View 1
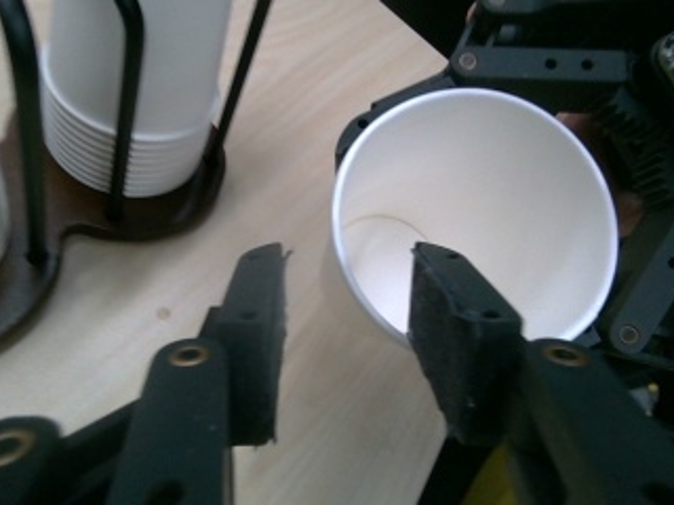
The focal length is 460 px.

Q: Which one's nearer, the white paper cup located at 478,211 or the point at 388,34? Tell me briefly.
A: Looks like the white paper cup located at 478,211.
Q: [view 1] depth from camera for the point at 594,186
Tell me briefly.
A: Roughly 5.1 in from the viewpoint.
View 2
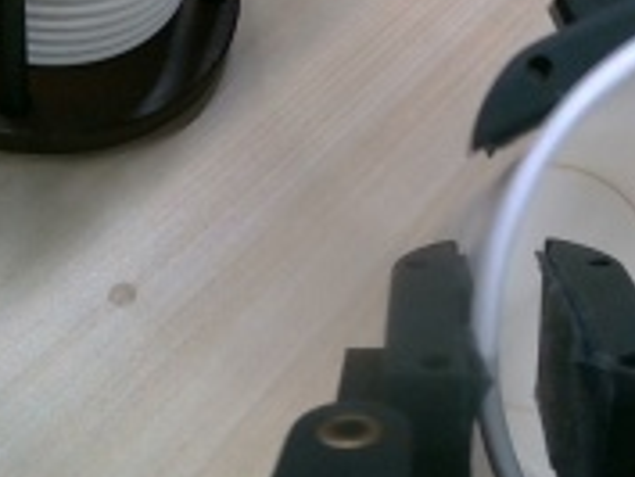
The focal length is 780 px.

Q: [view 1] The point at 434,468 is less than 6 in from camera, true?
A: no
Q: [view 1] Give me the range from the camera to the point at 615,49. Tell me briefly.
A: Estimated at 5.8 in.
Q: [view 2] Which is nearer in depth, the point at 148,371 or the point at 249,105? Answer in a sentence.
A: That's the point at 148,371.
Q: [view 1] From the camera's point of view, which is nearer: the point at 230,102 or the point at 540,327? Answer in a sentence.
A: The point at 540,327 is closer to the camera.
